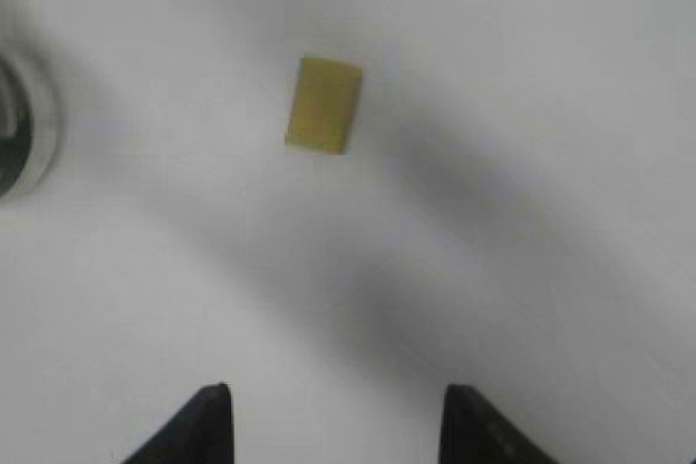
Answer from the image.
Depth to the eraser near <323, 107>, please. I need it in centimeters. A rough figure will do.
22
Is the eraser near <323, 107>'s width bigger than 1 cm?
Yes.
